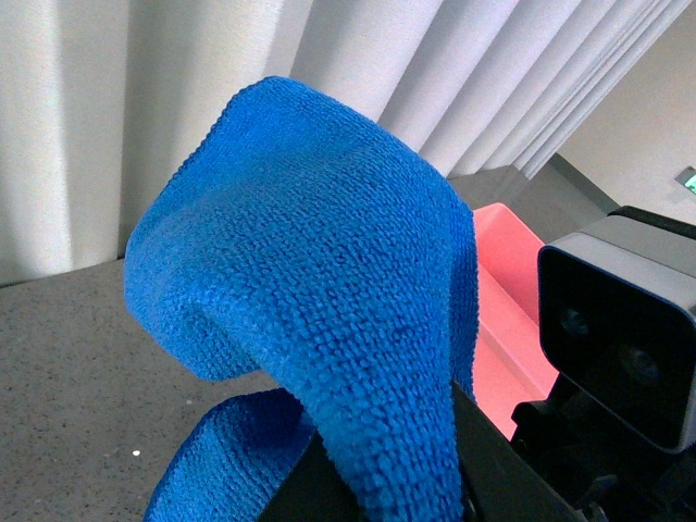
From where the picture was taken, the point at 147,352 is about 0.42 metres away.
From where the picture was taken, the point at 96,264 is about 0.47 metres away.
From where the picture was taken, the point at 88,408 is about 0.37 metres away.
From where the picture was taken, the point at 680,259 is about 0.11 metres away.
